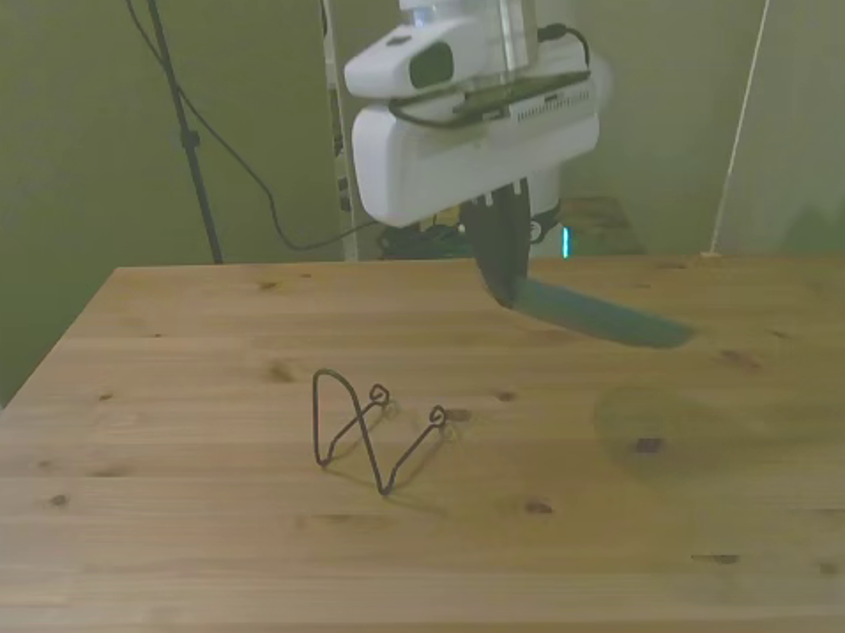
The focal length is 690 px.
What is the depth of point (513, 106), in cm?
48.0
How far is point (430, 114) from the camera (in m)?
0.44
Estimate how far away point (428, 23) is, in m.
0.43
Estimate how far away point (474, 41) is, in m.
0.42
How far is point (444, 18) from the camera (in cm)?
42.0
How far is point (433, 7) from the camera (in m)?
0.42
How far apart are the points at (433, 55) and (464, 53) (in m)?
0.02
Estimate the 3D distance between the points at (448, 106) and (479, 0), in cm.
6.4
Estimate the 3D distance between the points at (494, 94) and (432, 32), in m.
0.06
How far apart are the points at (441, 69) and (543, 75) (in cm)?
10.1
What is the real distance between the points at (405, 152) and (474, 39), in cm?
7.9
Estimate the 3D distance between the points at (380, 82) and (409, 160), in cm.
5.1
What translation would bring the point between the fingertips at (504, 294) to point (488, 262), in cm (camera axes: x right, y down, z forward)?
-1.4, -2.3, -2.1
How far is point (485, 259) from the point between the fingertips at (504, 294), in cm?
3.7
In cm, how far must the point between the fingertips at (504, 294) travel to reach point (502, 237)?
5.2
